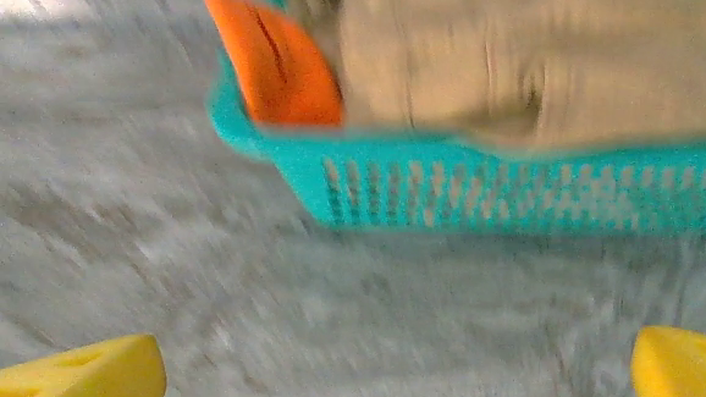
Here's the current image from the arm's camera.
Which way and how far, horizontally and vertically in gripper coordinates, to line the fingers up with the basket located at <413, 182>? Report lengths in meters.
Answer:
0.010 m right / 0.036 m down
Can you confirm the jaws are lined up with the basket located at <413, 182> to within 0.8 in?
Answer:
No
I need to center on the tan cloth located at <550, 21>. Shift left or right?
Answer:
Right
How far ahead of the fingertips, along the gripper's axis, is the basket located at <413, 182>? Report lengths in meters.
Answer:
Approx. 0.149 m
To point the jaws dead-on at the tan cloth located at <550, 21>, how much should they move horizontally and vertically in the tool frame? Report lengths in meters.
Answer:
0.071 m right / 0.043 m up
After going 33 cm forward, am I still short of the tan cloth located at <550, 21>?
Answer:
No
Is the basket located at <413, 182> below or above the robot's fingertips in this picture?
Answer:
Above
